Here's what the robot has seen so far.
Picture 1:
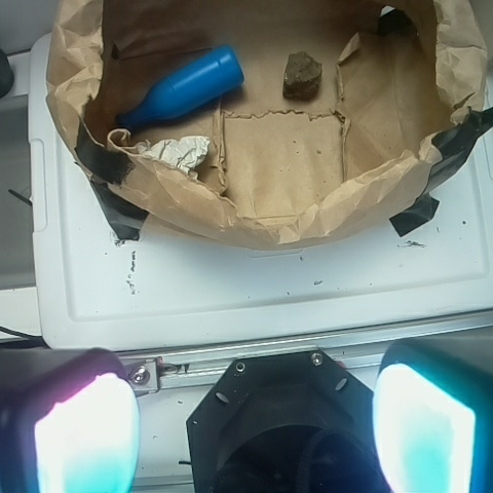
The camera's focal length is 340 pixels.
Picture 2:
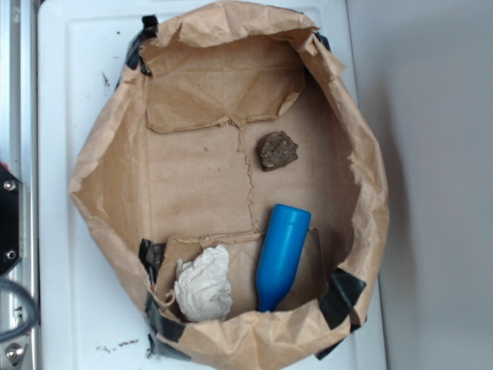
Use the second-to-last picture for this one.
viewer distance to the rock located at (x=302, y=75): 27.4 centimetres
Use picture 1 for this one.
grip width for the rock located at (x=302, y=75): 3.1 centimetres
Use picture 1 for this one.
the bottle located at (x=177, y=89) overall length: 11.0 centimetres
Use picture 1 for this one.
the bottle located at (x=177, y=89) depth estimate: 26.5 centimetres
